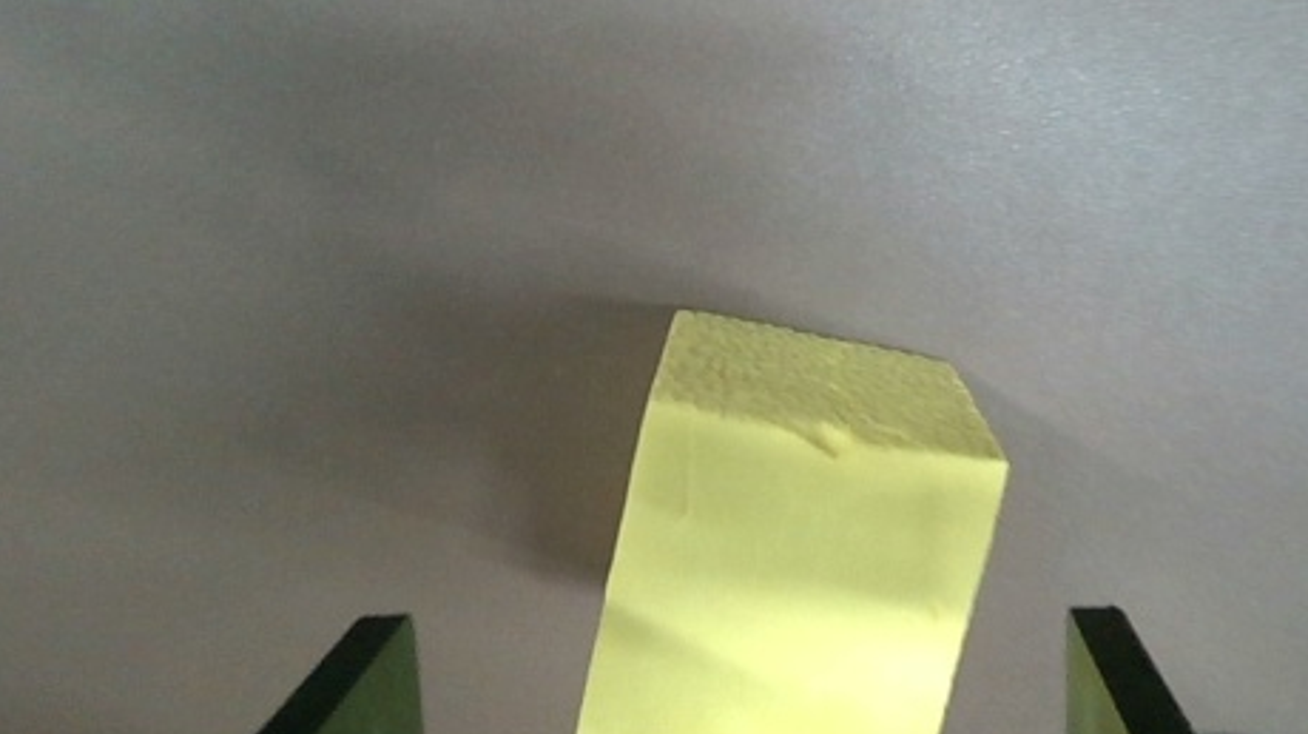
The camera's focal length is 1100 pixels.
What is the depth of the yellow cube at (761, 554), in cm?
17.2
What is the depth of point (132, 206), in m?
0.218
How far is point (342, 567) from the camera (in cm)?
23.2
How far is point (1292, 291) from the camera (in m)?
0.229
